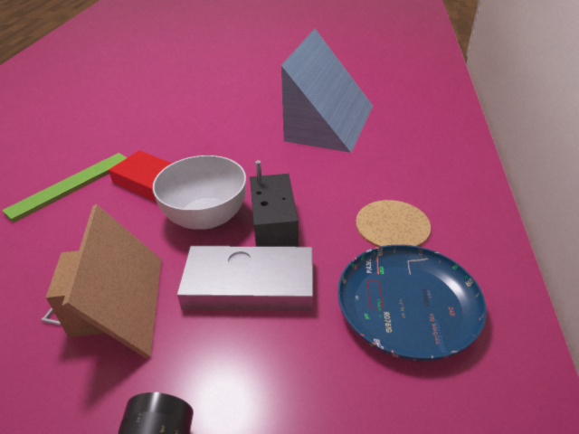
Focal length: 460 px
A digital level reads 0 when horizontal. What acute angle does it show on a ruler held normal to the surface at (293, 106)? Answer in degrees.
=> 0
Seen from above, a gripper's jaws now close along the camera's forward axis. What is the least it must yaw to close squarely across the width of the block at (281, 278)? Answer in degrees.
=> 2
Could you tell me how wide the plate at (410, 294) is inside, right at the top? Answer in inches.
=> 5.4
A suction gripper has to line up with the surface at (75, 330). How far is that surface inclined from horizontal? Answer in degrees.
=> 90
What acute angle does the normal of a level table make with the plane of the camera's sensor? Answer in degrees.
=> 40
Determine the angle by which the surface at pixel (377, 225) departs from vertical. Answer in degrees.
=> 90
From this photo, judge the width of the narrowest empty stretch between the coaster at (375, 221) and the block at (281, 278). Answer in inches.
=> 2.8
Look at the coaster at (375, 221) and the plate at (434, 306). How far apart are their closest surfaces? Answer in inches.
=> 0.5
